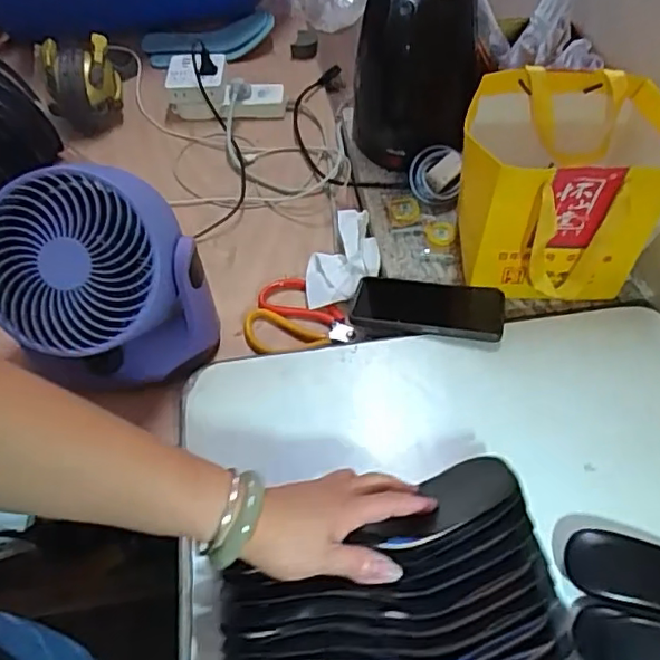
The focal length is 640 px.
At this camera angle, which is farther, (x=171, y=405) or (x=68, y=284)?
(x=171, y=405)

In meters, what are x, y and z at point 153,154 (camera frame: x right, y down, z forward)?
(-0.254, -0.253, 0.901)

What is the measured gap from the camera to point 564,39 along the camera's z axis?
0.696 m

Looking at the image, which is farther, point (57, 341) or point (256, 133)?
point (256, 133)

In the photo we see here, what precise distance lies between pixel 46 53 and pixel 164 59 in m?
0.213

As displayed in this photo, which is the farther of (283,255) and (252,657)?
(283,255)

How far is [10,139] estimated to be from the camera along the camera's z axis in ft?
2.458

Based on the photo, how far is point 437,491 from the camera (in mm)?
551

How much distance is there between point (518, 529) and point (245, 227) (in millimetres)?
506

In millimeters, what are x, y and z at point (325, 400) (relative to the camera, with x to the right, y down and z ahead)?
(-4, 67, 637)

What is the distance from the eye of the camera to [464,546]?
19.31 inches

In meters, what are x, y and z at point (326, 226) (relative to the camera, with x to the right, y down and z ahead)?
(-0.004, -0.139, 0.839)

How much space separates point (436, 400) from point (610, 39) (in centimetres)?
50.3

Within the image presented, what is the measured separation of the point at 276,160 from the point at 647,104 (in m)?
0.484

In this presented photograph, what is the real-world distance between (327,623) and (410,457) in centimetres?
17.5

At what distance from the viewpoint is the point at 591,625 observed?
51.4 centimetres

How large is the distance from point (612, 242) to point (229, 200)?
48.4 cm

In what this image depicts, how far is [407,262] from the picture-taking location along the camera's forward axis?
0.760 m

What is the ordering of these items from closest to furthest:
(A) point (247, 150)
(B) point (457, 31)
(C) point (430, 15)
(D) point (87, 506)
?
1. (D) point (87, 506)
2. (C) point (430, 15)
3. (B) point (457, 31)
4. (A) point (247, 150)

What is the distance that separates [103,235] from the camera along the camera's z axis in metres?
0.573

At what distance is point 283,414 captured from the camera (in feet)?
2.056

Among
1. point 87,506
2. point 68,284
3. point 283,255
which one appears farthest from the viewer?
point 283,255

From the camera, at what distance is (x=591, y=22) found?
30.29 inches
